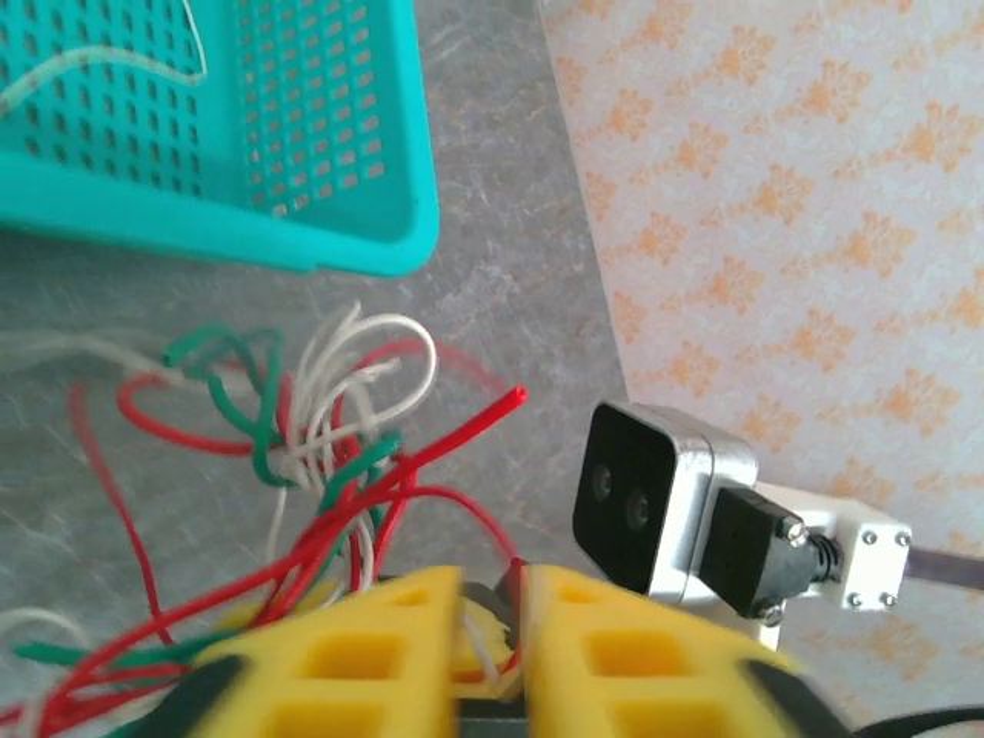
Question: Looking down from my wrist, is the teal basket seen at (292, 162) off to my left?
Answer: Yep.

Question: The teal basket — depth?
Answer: 27.3 cm.

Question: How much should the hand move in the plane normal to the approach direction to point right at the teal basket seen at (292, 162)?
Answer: Left by 9.1 cm, up by 3.8 cm.

